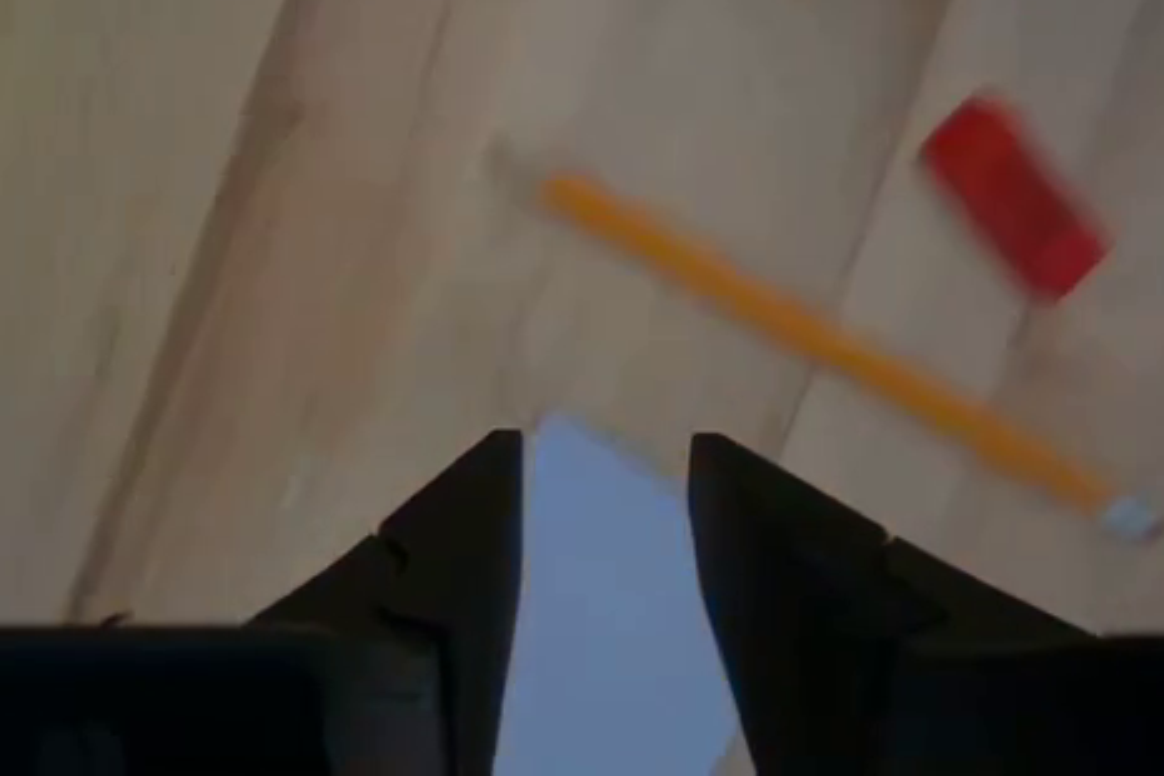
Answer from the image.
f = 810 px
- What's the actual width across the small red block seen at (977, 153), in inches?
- 0.9 inches or so.
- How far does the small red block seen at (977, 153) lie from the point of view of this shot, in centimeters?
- It's roughly 19.2 centimeters from the lens.
